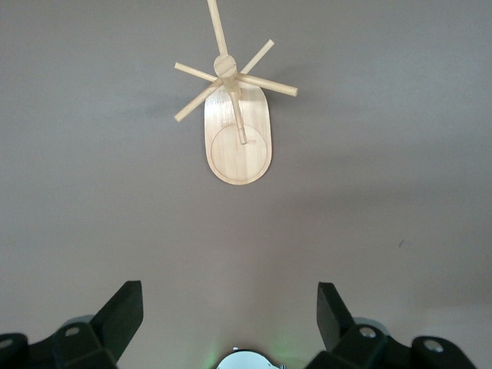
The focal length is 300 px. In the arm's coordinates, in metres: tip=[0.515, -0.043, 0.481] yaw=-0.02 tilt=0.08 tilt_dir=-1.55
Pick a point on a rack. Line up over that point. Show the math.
Rack: pixel (237, 114)
Where the gripper would land: (242, 180)
Gap right in the picture ≈ -0.003 m
Gap up in the picture ≈ 0.126 m
Picture right, in the arm's axes = (cos(yaw), sin(yaw)) = (cos(-0.02), sin(-0.02)) = (1.000, -0.020)
Picture up, in the arm's axes = (-sin(yaw), cos(yaw)) = (0.020, 1.000)
Move = gap right * picture right + gap up * picture up = -0.003 * (1.000, -0.020) + 0.126 * (0.020, 1.000) = (0.000, 0.126) m
Target = tip + move = (0.515, -0.043) + (0.000, 0.126) = (0.515, 0.083) m
Length of the move = sqrt(0.000^2 + 0.126^2) = 0.126 m
Lined up before the move (within 0.02 m)? 0.126 >= 0.02, so no
